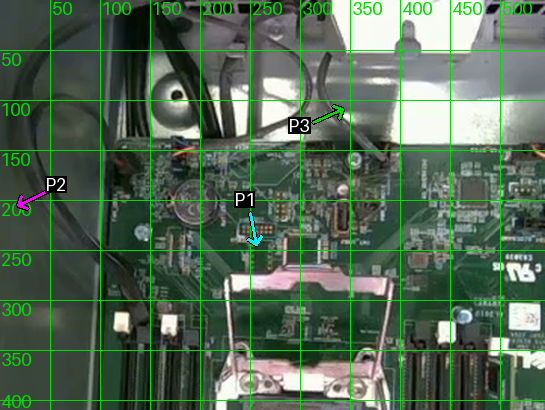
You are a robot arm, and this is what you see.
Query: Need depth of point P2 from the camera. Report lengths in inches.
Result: 7.2 inches
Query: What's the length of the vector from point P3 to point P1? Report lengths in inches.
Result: 3.1 inches
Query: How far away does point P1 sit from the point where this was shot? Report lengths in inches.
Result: 10.6 inches
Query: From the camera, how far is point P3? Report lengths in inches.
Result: 11.5 inches
